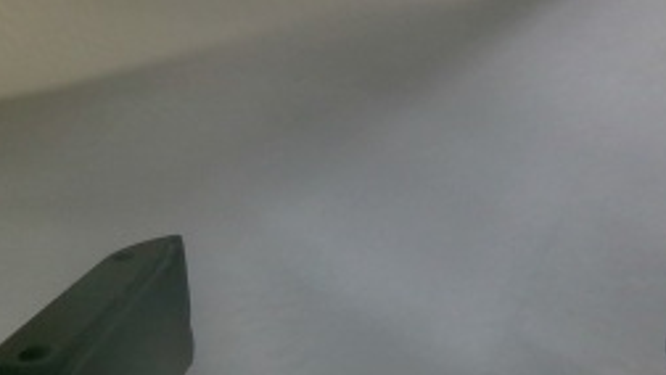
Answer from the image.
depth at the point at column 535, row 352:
14 cm
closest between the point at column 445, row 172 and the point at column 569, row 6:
the point at column 445, row 172
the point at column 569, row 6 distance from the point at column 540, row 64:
3 cm
